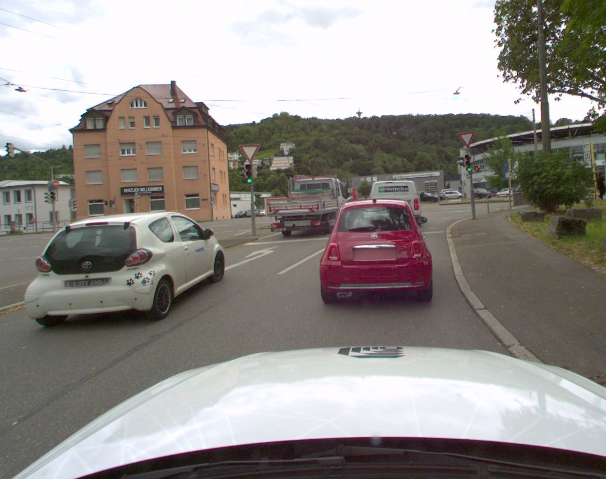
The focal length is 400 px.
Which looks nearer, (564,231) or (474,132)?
(564,231)

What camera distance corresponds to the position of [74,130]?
50.8 m

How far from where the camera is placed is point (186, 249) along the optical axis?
671cm

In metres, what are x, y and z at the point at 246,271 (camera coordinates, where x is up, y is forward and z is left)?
(-0.65, 9.05, 1.15)

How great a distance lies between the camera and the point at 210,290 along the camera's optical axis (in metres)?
7.57

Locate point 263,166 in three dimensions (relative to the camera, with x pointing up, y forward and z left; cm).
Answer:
(316, 1753, 162)

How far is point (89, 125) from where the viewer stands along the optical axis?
51.4 metres

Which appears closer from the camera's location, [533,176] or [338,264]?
[338,264]

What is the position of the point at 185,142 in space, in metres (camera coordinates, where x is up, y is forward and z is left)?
(12.12, 51.40, 14.17)

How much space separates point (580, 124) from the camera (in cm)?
6853

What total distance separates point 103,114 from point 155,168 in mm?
9356

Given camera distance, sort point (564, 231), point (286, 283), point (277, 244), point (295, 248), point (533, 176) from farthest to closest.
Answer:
point (533, 176) → point (277, 244) → point (295, 248) → point (564, 231) → point (286, 283)

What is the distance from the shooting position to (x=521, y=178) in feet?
50.7

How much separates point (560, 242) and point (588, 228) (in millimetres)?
2615

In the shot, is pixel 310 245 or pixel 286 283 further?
pixel 310 245

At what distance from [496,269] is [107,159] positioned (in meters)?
52.8

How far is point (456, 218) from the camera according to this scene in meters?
18.9

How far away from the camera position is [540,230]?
10.4 m

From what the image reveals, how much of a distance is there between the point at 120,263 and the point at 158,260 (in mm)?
463

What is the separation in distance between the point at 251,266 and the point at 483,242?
587cm

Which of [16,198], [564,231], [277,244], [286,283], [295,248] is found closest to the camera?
[286,283]

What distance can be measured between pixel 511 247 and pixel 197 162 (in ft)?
155

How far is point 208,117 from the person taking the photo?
53.0 metres
